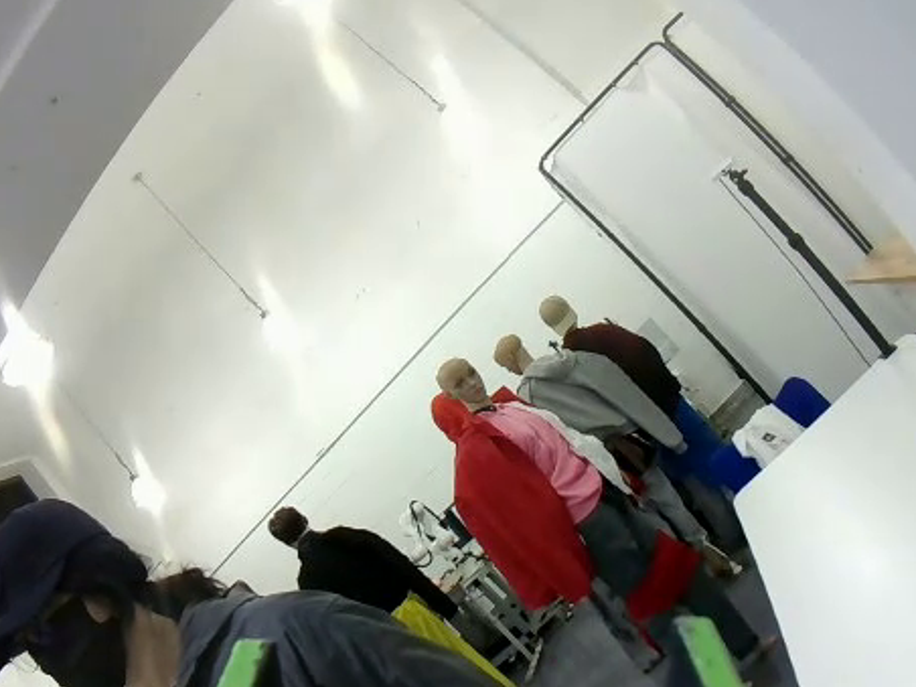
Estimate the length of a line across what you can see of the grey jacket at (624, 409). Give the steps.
Real size ≈ 77.1 cm
Edge pixels: (531, 363), (681, 438)
Size in the image = sqrt((681 - 531)^2 + (438 - 363)^2) = 168 px
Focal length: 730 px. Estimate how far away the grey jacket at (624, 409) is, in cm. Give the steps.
Depth = focal length * real size / size in the image = 730 * 77.1 / 168 = 335.0 cm
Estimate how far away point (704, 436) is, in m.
3.214
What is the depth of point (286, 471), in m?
5.831
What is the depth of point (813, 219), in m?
3.164
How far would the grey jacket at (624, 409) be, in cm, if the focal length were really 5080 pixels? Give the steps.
Depth = focal length * real size / size in the image = 5080 * 77.1 / 168 = 2331.4 cm
